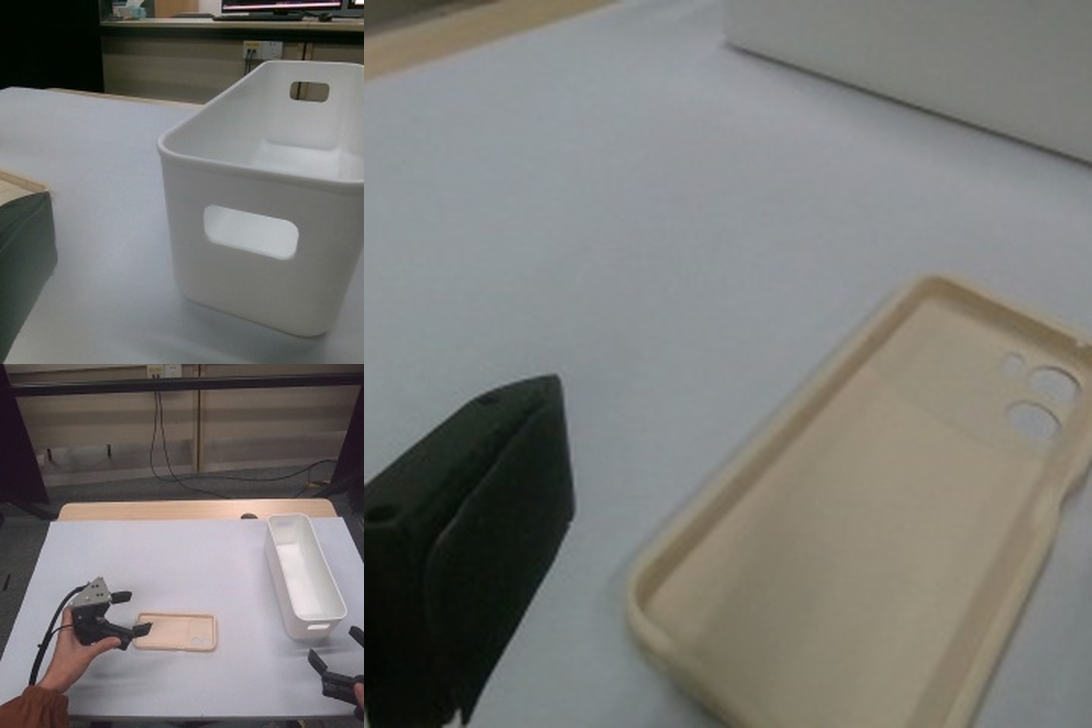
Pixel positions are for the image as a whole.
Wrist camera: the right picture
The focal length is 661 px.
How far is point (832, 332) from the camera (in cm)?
24.0
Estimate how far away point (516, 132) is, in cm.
31.5
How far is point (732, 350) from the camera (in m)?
0.229
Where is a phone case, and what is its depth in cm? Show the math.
Pixel: (884, 502)
Opposite edges: (740, 454), (1031, 589)
Apparent span = sqrt((1031 - 740)**2 + (589 - 454)**2) = 321 px
True span ~ 8.7 cm
Depth = focal length * true span / apparent span = 661 * 8.7 / 321 = 17.9 cm
